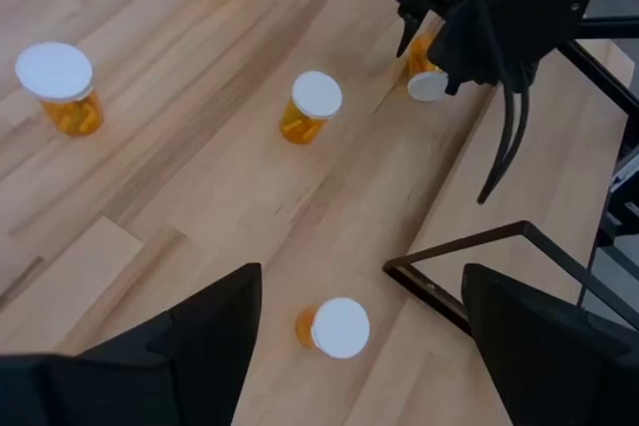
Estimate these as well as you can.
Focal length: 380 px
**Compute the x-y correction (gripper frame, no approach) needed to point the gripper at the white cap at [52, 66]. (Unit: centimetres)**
Left 21 cm; up 6 cm.

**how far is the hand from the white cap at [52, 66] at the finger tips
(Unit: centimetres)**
29 cm.

